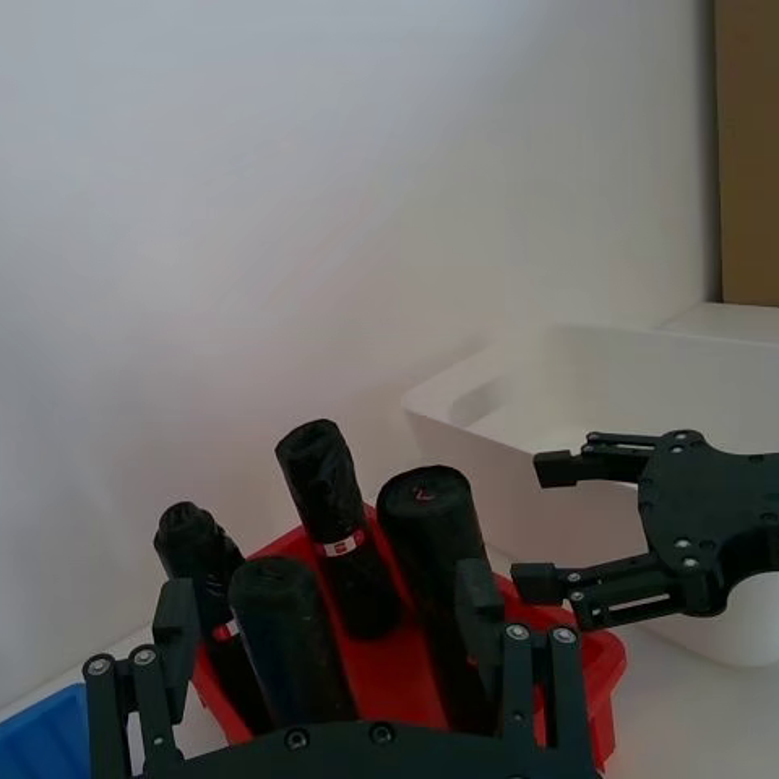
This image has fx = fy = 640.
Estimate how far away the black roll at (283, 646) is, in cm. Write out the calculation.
True size ~ 3.7 cm
Edge pixels: (251, 658), (330, 629)
Apparent size = sqrt((330 - 251)**2 + (658 - 629)**2) = 84 px
Distance = focal length * true size / apparent size = 640 * 3.7 / 84 = 28.2 cm
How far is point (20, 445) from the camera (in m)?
0.465
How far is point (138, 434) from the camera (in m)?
0.508
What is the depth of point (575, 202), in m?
0.697
